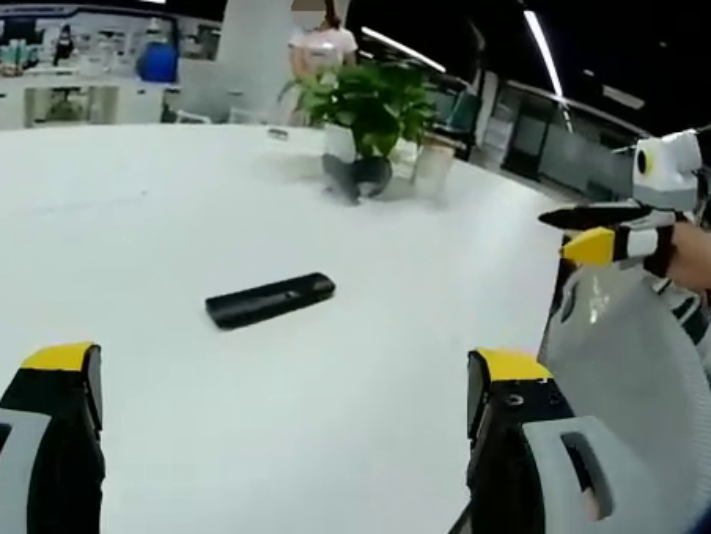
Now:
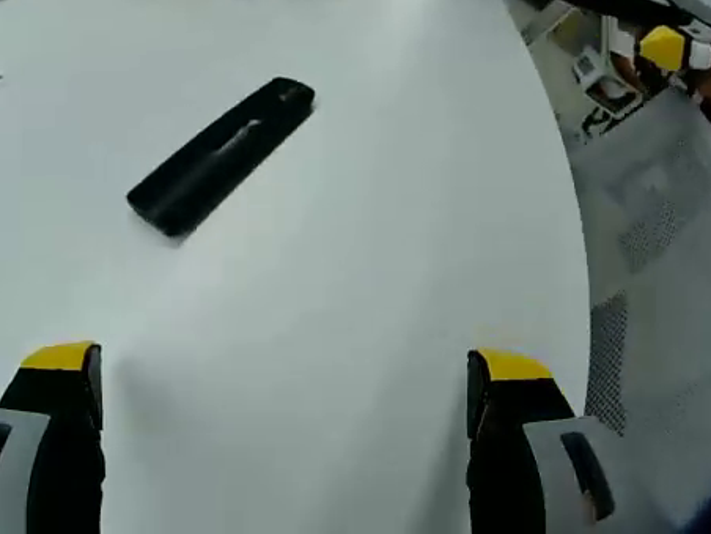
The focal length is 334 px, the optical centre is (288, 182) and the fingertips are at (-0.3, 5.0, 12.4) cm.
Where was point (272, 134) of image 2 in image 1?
[301, 302]
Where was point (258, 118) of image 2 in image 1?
[295, 292]
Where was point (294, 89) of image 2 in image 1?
[325, 282]
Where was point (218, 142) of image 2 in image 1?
[266, 293]
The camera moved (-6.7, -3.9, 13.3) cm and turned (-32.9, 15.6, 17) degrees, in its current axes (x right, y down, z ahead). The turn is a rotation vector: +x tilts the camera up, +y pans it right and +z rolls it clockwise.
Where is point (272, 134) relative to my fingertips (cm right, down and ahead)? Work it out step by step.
Match in image 1: (301, 302)
Lens distortion: too large to triangulate
Depth ≈ 22.8 cm
Right of the camera = (x − centre x) × depth ÷ focal length = (272 − 288) × 22.8 ÷ 334 = -1.1 cm
Down from the camera = (y − centre y) × depth ÷ focal length = (134 − 182) × 22.8 ÷ 334 = -3.3 cm
From the fingertips = (right, down, depth) − fingertips = (-1.1, -3.3, 22.8) − (-0.3, 5.0, 12.4) = (-0.8, -8.3, 10.4) cm
Between the fingers? no
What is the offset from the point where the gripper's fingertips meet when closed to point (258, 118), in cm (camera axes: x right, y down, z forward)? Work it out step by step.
Match in image 1: (295, 292)
Lens distortion: too large to triangulate
Depth ≈ 22.9 cm
Right of the camera = (x − centre x) × depth ÷ focal length = (258 − 288) × 22.9 ÷ 334 = -2.1 cm
Down from the camera = (y − centre y) × depth ÷ focal length = (118 − 182) × 22.9 ÷ 334 = -4.4 cm
From the fingertips = (right, down, depth) − fingertips = (-2.1, -4.4, 22.9) − (-0.3, 5.0, 12.4) = (-1.8, -9.4, 10.5) cm
Between the fingers? no
